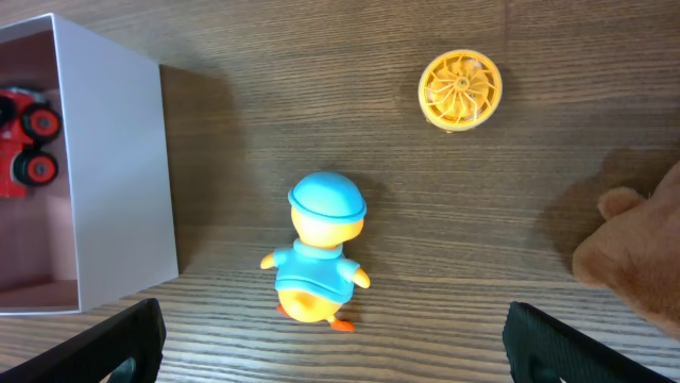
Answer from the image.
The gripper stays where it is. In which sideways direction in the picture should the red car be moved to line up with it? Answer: right
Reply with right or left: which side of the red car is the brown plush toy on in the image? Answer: right
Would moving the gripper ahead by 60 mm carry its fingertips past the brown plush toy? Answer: no
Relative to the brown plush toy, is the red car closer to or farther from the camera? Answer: farther
